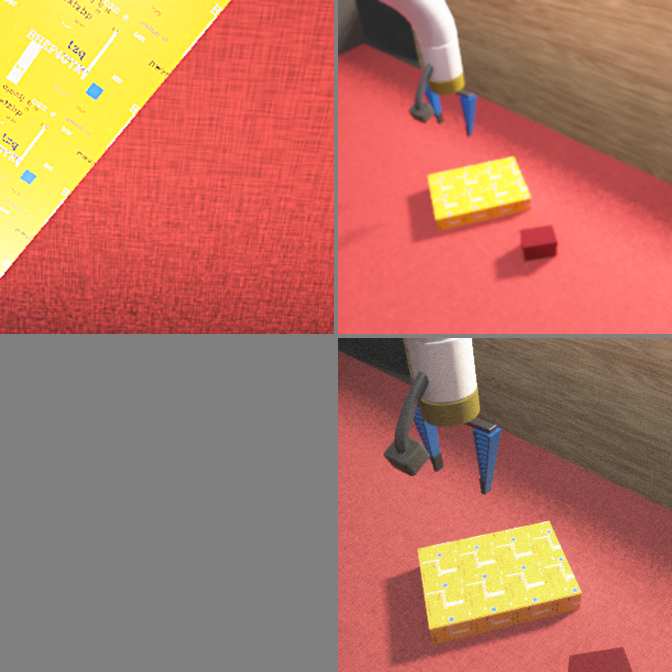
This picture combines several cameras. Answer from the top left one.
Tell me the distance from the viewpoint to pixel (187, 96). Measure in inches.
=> 8.7 in
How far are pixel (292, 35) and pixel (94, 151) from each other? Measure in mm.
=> 108 mm
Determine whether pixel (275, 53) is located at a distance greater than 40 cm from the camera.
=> nope
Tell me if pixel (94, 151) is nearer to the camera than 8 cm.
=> nope
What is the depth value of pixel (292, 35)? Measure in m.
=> 0.210 m
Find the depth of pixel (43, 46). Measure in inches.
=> 6.7 in
